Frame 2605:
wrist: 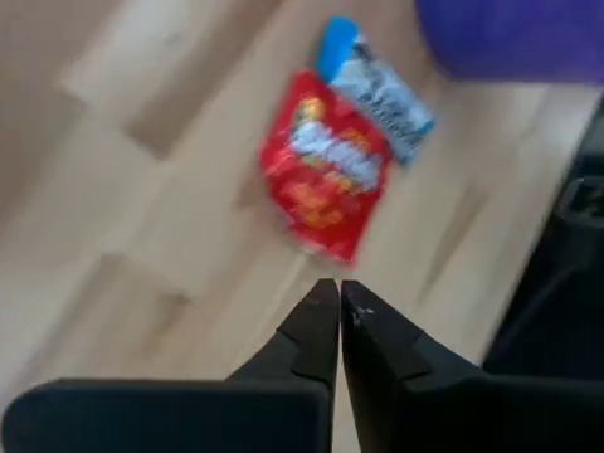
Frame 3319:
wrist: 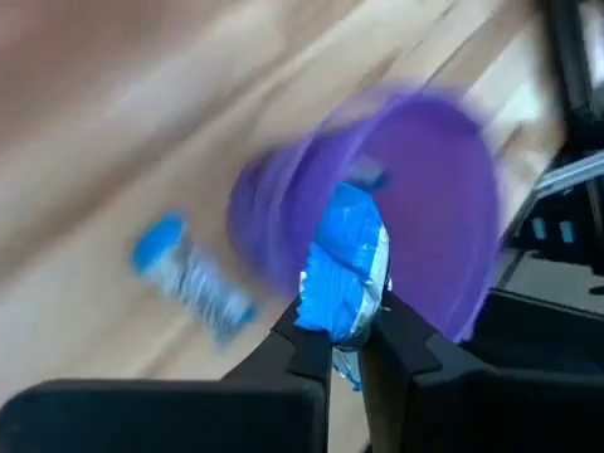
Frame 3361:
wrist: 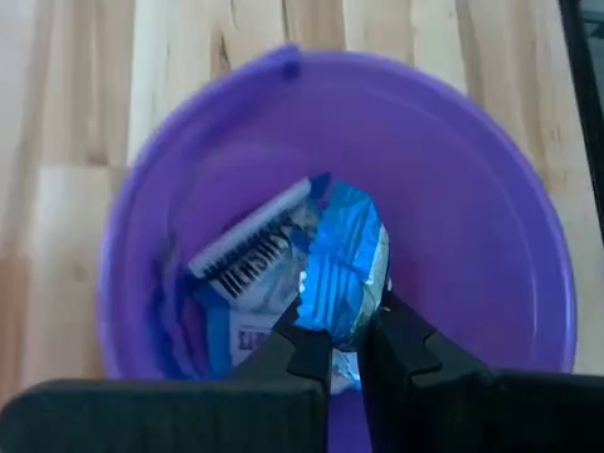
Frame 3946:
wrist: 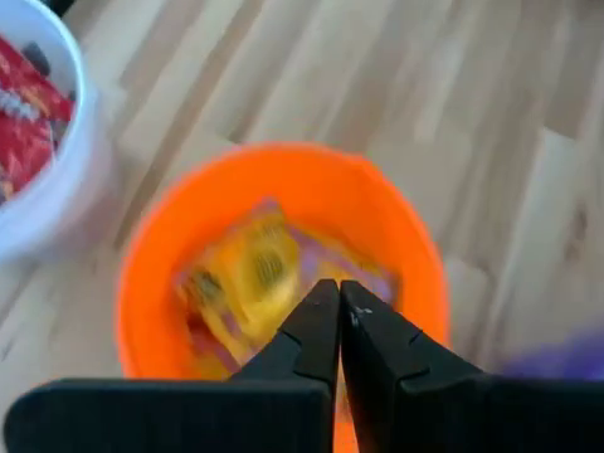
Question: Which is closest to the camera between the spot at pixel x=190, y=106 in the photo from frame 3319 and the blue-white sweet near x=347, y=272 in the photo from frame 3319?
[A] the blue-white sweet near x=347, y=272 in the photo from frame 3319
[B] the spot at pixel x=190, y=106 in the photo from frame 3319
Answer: [A]

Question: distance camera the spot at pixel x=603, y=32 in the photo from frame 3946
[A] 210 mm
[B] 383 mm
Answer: [B]

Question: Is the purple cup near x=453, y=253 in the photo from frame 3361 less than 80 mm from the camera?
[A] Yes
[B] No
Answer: [B]

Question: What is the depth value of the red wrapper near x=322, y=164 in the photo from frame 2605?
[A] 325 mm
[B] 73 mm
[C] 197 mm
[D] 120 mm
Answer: [C]

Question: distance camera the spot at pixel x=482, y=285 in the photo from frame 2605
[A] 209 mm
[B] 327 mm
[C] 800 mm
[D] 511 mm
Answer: [B]

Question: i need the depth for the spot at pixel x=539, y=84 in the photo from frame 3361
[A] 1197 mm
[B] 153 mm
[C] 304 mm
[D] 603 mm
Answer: [C]

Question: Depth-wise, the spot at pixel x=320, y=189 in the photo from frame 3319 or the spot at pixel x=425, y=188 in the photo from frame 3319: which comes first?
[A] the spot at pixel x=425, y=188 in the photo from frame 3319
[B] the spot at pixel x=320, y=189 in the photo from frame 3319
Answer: [B]

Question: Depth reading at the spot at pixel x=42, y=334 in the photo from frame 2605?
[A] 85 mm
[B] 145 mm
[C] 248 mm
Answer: [B]

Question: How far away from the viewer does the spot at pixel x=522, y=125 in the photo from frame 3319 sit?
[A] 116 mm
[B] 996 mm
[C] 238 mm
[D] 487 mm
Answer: [D]

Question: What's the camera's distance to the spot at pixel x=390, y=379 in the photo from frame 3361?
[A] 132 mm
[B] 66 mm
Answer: [B]

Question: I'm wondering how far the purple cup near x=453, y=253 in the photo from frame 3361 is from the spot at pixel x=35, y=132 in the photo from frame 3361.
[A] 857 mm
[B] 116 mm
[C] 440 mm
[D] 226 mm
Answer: [D]

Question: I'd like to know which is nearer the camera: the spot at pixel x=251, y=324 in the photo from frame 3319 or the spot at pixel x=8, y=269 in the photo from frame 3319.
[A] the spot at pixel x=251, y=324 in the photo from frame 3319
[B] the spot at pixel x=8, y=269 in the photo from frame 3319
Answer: [B]

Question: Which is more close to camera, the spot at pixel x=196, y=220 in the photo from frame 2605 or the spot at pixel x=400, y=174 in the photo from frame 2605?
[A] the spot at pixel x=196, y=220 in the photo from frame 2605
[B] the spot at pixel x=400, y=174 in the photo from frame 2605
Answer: [A]

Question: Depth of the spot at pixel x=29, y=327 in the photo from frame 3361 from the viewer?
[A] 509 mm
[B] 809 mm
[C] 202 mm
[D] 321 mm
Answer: [C]

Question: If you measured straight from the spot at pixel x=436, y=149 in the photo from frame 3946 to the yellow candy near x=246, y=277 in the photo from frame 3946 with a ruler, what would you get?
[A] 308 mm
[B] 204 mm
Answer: [B]

